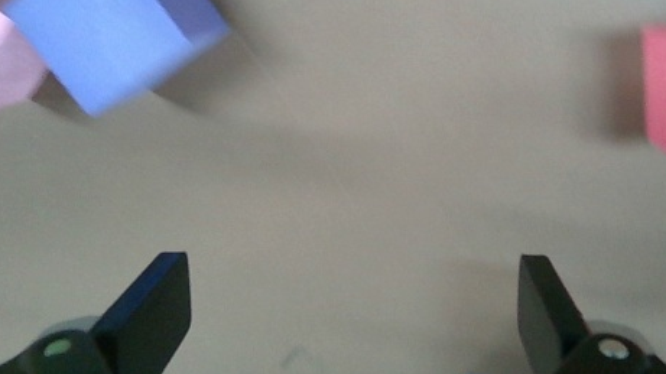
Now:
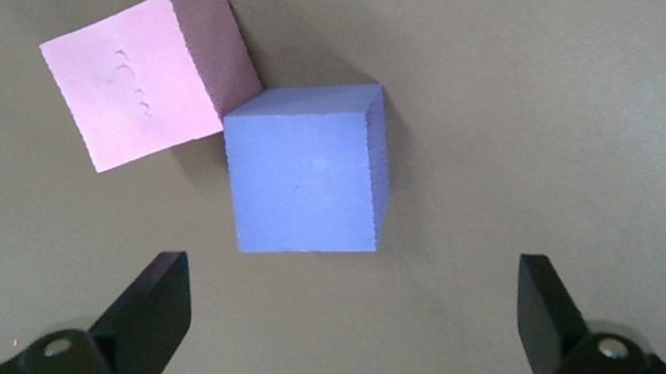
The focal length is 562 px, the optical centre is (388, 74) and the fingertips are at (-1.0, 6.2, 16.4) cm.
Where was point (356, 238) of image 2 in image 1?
[164, 39]
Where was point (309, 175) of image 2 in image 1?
[95, 10]
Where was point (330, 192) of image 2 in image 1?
[119, 13]
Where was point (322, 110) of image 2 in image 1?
out of view
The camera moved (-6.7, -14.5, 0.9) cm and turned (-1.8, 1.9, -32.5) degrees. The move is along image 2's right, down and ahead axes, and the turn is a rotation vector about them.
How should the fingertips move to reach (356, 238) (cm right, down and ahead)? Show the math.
Match in image 1: (164, 39)
Lens distortion: small
Without the rotation = (164, 39) rotated by (1.8, -1.9, 32.5) degrees = (202, -101)
Disparity in y = -101 - 238 = -339 px
Pixels from centre = -101 - 74 = -175 px
Depth = (focal length · move down - pixels from centre · move ahead) / disparity = (562 · (-14.5) - (-175) · 0.9) / (-339) = (-8149 - (-157.5)) / (-339) = -7991.5 / (-339) = 23.6 cm
Right of the camera = (x - centre x) · depth / focal length = (356 - 388) · 23.6 / 562 = -1.3 cm
Down from the camera = (y - centre y) · depth / focal length = (238 - 74) · 23.6 / 562 = 6.9 cm
From the fingertips = (right, down, depth) - fingertips = (-1.3, 6.9, 23.6) - (-1.0, 6.2, 16.4) = (-0.3, 0.7, 7.2) cm
Between the fingers? no
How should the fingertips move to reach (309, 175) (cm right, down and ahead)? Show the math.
Match in image 1: (95, 10)
Lens distortion: small
Without the rotation = (95, 10) rotated by (1.8, -1.9, 32.5) degrees = (157, -165)
Disparity in y = -165 - 175 = -340 px
Pixels from centre = -165 - 74 = -239 px
Depth = (focal length · move down - pixels from centre · move ahead) / disparity = (562 · (-14.5) - (-239) · 0.9) / (-340) = (-8149 - (-215.1)) / (-340) = -7933.9 / (-340) = 23.3 cm
Right of the camera = (x - centre x) · depth / focal length = (309 - 388) · 23.3 / 562 = -3.3 cm
Down from the camera = (y - centre y) · depth / focal length = (175 - 74) · 23.3 / 562 = 4.2 cm
From the fingertips = (right, down, depth) - fingertips = (-3.3, 4.2, 23.3) - (-1.0, 6.2, 16.4) = (-2.3, -2.0, 6.9) cm
Between the fingers? no
